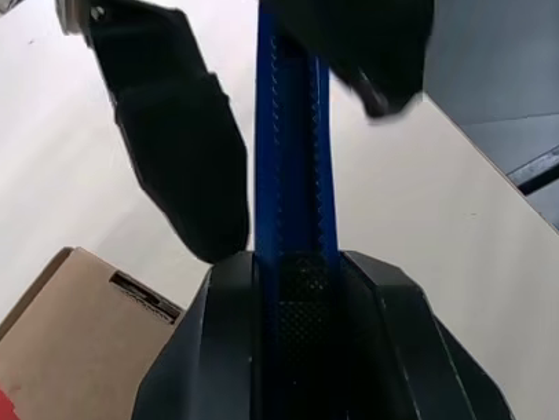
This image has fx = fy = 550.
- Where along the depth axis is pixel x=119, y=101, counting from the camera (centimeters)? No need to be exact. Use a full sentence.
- Looking through the camera, pixel x=119, y=101 is about 14 centimeters away.
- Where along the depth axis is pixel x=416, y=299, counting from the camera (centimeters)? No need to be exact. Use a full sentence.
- Looking through the camera, pixel x=416, y=299 is about 7 centimeters away.
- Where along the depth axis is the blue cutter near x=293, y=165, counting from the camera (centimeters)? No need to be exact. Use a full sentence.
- Looking through the camera, the blue cutter near x=293, y=165 is about 10 centimeters away.
